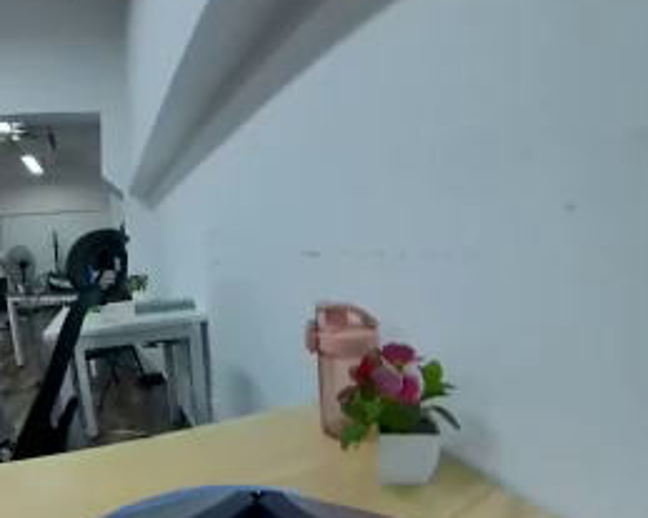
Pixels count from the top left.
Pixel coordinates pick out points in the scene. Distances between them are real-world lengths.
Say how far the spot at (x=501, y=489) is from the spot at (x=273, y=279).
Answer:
About 0.61 m.
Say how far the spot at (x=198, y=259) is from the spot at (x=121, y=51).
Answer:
About 2.27 m.
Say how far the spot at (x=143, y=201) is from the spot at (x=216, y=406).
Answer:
About 1.79 m.
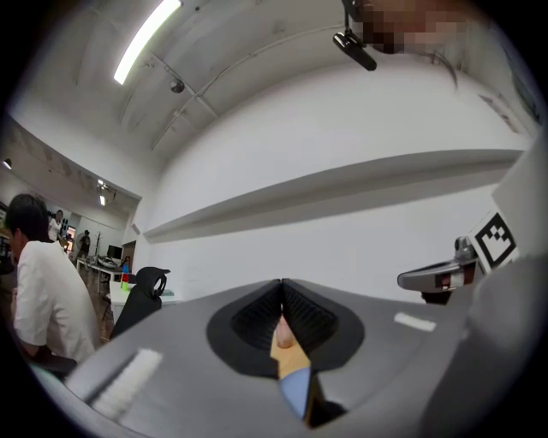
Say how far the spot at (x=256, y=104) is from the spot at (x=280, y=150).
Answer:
About 0.97 m.
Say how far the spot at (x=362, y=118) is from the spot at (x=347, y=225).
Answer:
About 0.59 m.
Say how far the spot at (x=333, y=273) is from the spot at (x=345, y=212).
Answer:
About 0.29 m.
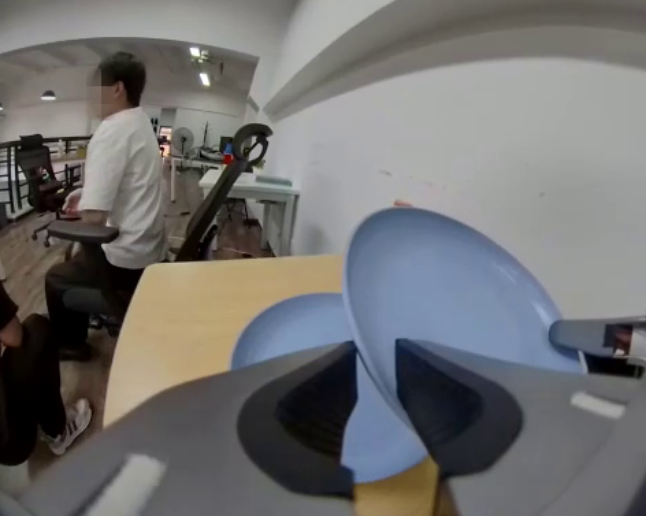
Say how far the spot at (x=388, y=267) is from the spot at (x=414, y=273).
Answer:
About 0.03 m.
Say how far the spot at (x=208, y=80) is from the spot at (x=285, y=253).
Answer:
About 6.32 m.
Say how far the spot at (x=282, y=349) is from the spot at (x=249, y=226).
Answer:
About 2.63 m.
